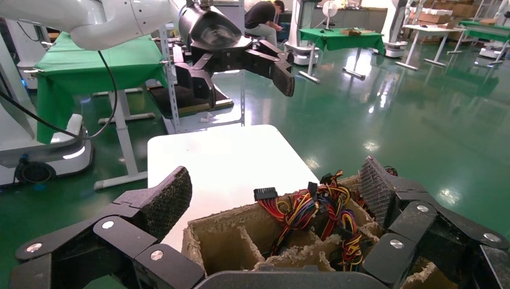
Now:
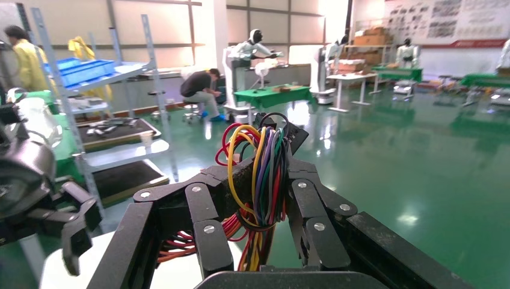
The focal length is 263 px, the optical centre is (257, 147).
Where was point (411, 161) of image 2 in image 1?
[477, 132]
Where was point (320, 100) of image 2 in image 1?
[388, 52]
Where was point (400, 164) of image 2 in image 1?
[465, 132]
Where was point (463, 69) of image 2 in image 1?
out of view
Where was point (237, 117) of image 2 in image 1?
[297, 56]
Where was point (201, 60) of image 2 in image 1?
out of view
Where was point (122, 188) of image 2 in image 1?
[192, 103]
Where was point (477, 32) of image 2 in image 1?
out of view
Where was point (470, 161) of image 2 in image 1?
out of view
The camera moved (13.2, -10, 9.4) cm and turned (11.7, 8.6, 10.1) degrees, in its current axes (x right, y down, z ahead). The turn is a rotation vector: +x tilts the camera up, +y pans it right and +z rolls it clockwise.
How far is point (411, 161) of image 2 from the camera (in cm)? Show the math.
Match in image 1: (477, 132)
Lens distortion: small
Corrected for the turn = (477, 132) rotated by (-11.7, -8.6, -10.1) degrees = (416, 153)
Shift in y = 153 - 161 = -8 px, too small to triangulate
Depth ≈ 312.3 cm
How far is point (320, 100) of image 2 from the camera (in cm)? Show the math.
Match in image 1: (388, 52)
Lens distortion: small
Corrected for the turn = (388, 52) rotated by (-11.7, -8.6, -10.1) degrees = (324, 97)
Shift in x = 324 - 320 = 4 px, too small to triangulate
Depth ≈ 598.6 cm
